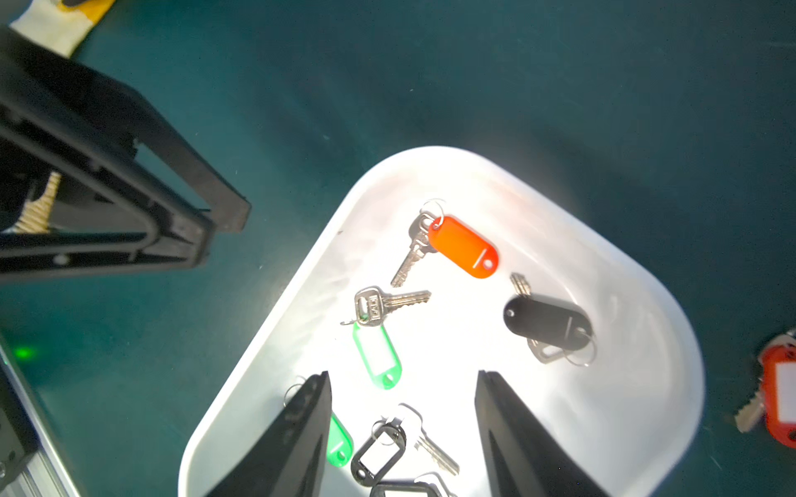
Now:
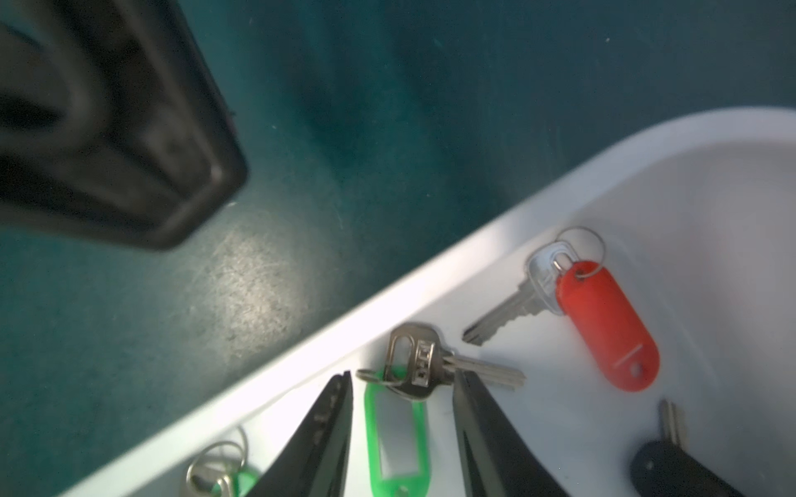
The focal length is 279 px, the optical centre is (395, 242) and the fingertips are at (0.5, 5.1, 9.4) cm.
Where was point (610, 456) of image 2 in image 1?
[492, 316]
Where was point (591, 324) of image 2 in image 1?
[451, 250]
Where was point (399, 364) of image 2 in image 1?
[363, 312]
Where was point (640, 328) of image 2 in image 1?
[481, 241]
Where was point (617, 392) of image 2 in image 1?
[481, 280]
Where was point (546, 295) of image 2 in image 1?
[425, 244]
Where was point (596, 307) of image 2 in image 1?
[451, 238]
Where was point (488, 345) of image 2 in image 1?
[405, 284]
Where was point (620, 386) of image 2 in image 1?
[481, 277]
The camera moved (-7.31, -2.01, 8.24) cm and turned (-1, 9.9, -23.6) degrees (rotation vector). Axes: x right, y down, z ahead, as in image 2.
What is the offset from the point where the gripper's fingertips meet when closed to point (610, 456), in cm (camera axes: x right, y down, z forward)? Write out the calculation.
In image 1: (492, 316)
Lens distortion: small
Without the rotation = (492, 316) rotated by (1, -9.9, 23.6) degrees = (407, 330)
Shift in x = 407 - 610 = -203 px
Pixels from centre = 407 - 395 = 12 px
Depth = (focal length × move right - pixels from centre × move ahead) / shift = (279 × (-7.31) - 12 × 8.24) / (-203) = (-2039.49 - 98.88) / (-203) = -2138.37 / (-203) = 10.5 cm
Right of the camera ≈ 8.1 cm
Down from the camera ≈ 7.5 cm
From the fingertips = (right, down, depth) - fingertips = (8.1, 7.5, 10.5) - (0.5, 5.1, 9.4) = (7.6, 2.4, 1.1) cm
Between the fingers? no
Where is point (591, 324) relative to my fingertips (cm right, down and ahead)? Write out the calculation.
In image 1: (451, 250)
Lens distortion: small
Without the rotation = (451, 250) rotated by (1, -9.9, 23.6) degrees = (397, 257)
Shift in x = 397 - 591 = -194 px
Pixels from centre = 397 - 395 = 2 px
Depth = (focal length × move right - pixels from centre × move ahead) / shift = (279 × (-7.31) - 2 × 8.24) / (-194) = (-2039.49 - 16.48) / (-194) = -2055.97 / (-194) = 10.6 cm
Right of the camera ≈ 7.5 cm
Down from the camera ≈ 2.9 cm
From the fingertips = (right, down, depth) - fingertips = (7.5, 2.9, 10.6) - (0.5, 5.1, 9.4) = (7.0, -2.2, 1.2) cm
Between the fingers? no
